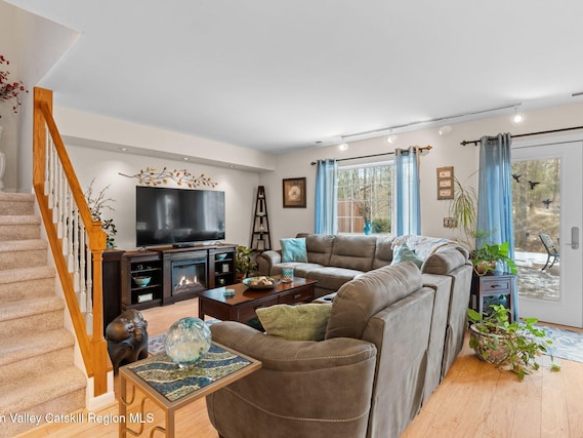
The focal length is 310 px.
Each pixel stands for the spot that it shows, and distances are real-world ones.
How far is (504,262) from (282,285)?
95.0 inches

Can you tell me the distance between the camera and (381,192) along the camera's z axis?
494 centimetres

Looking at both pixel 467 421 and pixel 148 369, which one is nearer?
pixel 148 369

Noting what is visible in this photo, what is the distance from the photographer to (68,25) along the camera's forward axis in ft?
6.56

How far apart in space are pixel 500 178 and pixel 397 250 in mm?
1446

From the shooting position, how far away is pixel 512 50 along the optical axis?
2317 millimetres

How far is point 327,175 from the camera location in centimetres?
533

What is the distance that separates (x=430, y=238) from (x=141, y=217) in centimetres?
389

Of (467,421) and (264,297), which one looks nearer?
(467,421)

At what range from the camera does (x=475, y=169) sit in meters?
3.97

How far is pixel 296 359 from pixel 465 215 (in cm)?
340

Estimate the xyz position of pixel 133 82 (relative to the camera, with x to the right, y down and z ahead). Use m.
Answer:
(-1.45, -1.25, 2.86)

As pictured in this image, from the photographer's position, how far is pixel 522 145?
3.70 metres

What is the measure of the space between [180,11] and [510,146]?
3.73 metres

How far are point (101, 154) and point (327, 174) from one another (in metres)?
3.38

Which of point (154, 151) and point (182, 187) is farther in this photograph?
point (182, 187)

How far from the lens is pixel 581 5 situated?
182 cm

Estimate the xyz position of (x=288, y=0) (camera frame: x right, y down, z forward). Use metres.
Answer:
(-0.02, -1.24, 1.77)

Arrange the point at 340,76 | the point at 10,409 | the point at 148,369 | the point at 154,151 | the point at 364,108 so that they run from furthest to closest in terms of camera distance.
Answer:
the point at 154,151
the point at 364,108
the point at 340,76
the point at 10,409
the point at 148,369

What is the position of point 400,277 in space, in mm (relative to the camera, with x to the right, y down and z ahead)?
(587, 316, 1691)

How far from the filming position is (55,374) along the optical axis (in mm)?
2006

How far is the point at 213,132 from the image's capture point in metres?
4.56

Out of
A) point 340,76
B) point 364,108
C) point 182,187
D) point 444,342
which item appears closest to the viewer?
point 444,342
